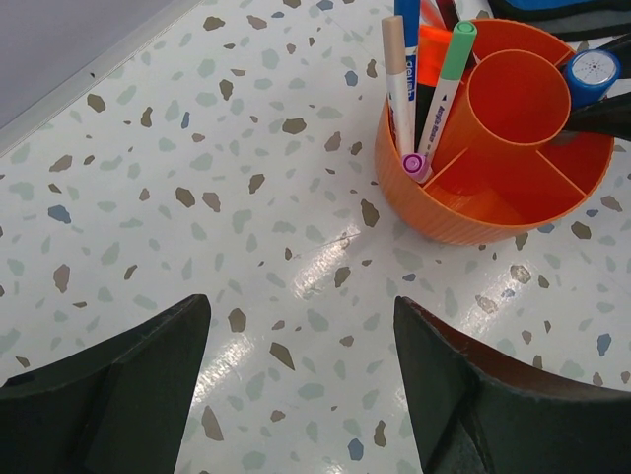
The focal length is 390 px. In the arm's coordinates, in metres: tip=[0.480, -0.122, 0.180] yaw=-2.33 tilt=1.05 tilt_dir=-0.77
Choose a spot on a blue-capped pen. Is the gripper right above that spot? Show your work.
Blue-capped pen: at (410, 17)
Spot straight below the gripper: (306, 313)
Error right in the image ~ 0.062 m
Error up in the image ~ 0.167 m
Image right, in the arm's axes = (cos(yaw), sin(yaw)) = (cos(-2.33), sin(-2.33)) = (-0.688, -0.725)
Image up, in the arm's axes = (-sin(yaw), cos(yaw)) = (0.725, -0.688)
Move = error right * image right + error up * image up = 0.062 * (-0.688, -0.725) + 0.167 * (0.725, -0.688) = (0.078, -0.160) m
New position = tip + move = (0.480, -0.122) + (0.078, -0.160) = (0.558, -0.282) m
Length of the move = sqrt(0.078**2 + (-0.160)**2) = 0.178 m
Lined up (within 0.02 m)? 0.178 >= 0.02, so no
